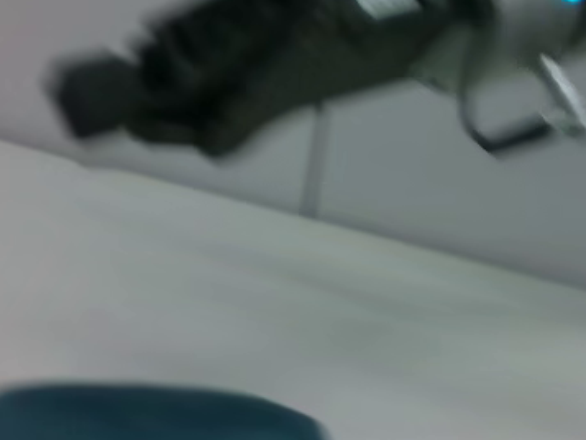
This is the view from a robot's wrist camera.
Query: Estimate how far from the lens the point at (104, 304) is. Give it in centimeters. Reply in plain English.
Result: Estimated at 53.3 centimeters.
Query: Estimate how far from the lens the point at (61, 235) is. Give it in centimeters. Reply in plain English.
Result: Estimated at 62.8 centimeters.
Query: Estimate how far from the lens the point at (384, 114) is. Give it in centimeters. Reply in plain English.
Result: Estimated at 77.0 centimeters.
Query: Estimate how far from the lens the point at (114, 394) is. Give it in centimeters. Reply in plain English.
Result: Estimated at 42.4 centimeters.
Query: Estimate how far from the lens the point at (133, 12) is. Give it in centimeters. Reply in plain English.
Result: Estimated at 82.1 centimeters.
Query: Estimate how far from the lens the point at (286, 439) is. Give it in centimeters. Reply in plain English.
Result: Estimated at 41.3 centimeters.
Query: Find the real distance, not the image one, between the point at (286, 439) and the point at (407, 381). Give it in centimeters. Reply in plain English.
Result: Roughly 11.5 centimeters in a straight line.
